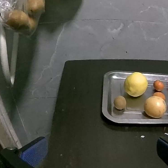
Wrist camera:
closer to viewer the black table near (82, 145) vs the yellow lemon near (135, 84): the black table
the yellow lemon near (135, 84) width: 5.2cm
